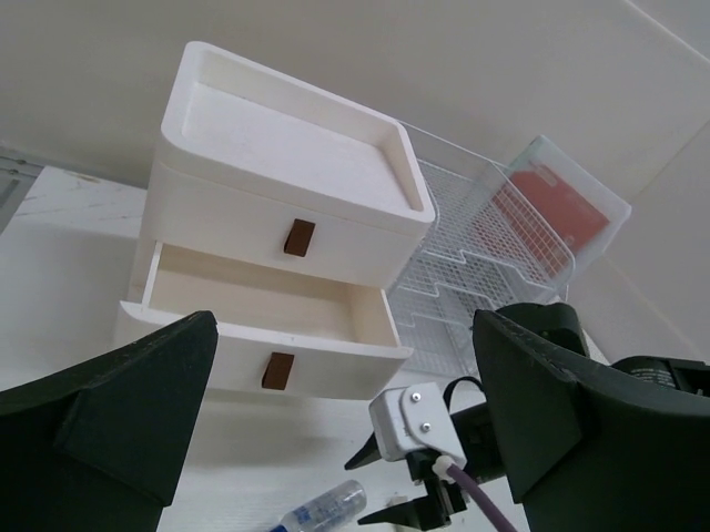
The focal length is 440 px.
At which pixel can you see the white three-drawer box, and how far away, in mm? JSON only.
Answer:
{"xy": [277, 177], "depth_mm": 366}

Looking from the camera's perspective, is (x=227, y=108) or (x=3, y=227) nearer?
(x=227, y=108)

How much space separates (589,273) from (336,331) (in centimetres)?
77.8

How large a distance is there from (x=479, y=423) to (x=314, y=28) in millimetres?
556

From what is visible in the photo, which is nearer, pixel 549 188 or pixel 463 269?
pixel 463 269

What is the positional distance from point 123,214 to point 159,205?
1.034ft

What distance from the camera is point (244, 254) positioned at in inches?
16.11

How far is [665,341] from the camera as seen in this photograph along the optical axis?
0.85 meters

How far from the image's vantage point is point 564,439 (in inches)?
3.37

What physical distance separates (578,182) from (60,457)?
73.3 centimetres

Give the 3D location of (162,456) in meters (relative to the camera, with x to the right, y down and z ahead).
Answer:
(-0.050, 0.047, 0.110)

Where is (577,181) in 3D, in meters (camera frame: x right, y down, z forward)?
(0.341, -0.142, 0.671)

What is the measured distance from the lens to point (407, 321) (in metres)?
0.72

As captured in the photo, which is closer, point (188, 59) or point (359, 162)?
point (188, 59)

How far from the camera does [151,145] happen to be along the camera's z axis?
680mm

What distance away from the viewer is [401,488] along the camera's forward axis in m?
0.49

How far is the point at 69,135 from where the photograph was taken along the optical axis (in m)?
0.65

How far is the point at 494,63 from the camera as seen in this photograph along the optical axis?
68.5cm
